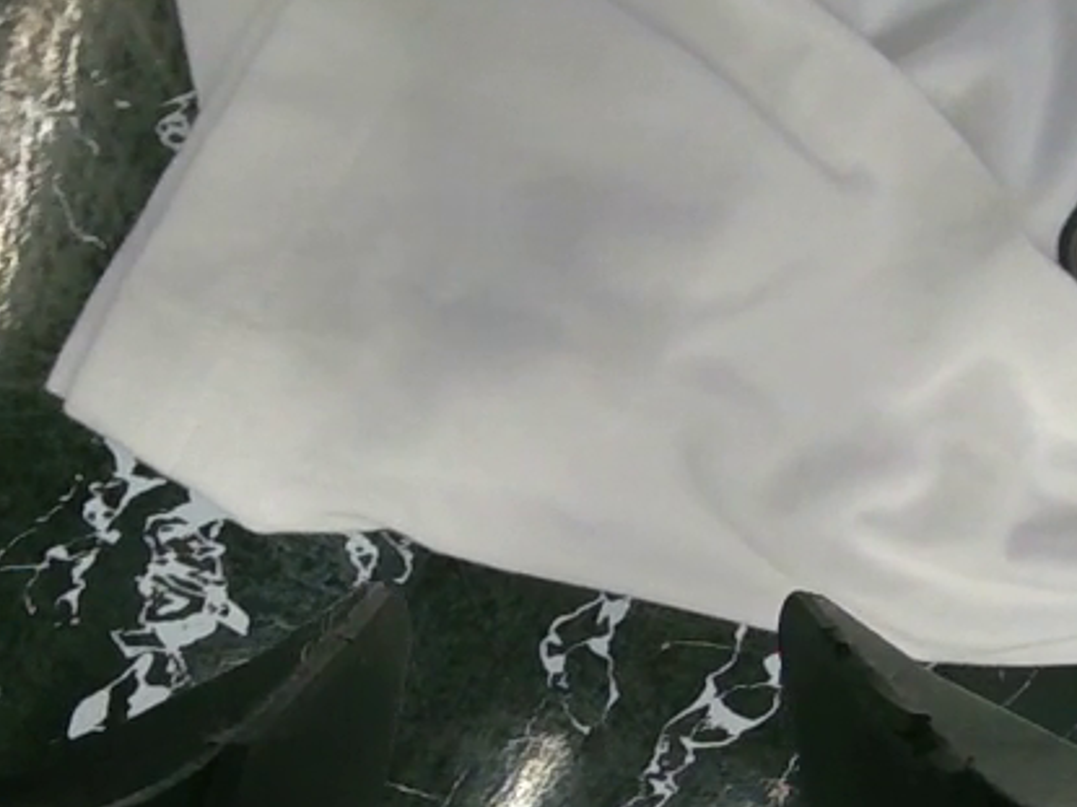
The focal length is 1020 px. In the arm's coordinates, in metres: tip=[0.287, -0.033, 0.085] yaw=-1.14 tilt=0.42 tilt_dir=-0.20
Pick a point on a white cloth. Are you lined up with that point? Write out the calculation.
White cloth: at (598, 229)
Going straight down, the gripper lands at: (518, 425)
Error right in the image ≈ 0.019 m
Error up in the image ≈ 0.036 m
Image right, in the arm's axes = (cos(yaw), sin(yaw)) = (cos(-1.14), sin(-1.14)) = (0.418, -0.909)
Image up, in the arm's axes = (-sin(yaw), cos(yaw)) = (0.909, 0.418)
Move = error right × image right + error up × image up = 0.019 × (0.418, -0.909) + 0.036 × (0.909, 0.418) = (0.041, -0.002) m
Target = tip + move = (0.287, -0.033) + (0.041, -0.002) = (0.328, -0.035) m
Distance to move = √(0.041² + (-0.002)²) = 0.041 m
Lined up (within 0.02 m)? 0.041 ≥ 0.02, so no
